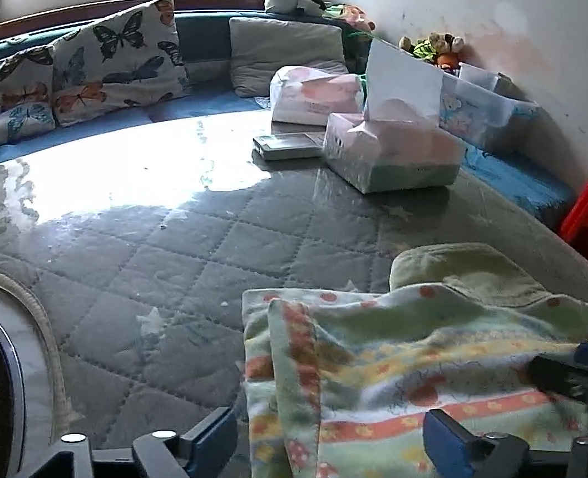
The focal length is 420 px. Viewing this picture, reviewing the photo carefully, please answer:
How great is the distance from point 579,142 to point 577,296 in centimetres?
145.7

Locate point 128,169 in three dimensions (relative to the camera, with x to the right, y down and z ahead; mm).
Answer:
(-162, -73, 384)

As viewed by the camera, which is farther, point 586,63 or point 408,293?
point 586,63

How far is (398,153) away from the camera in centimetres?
36.4

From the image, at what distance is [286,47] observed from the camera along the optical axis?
6.082 ft

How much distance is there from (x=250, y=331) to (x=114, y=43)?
1.72 m

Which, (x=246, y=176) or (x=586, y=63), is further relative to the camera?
(x=586, y=63)

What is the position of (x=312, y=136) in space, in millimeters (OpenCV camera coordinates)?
(19, -117, 461)

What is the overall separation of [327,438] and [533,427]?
4.08 inches

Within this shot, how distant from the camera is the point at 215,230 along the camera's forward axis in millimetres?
308

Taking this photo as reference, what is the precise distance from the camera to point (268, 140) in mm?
444

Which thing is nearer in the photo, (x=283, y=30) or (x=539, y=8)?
(x=539, y=8)

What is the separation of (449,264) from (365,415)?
0.475 feet

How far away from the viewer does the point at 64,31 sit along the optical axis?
1439mm

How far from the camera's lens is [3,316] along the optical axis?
8.42 inches

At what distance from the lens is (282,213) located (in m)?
0.34

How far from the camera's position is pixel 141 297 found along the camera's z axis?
240 mm
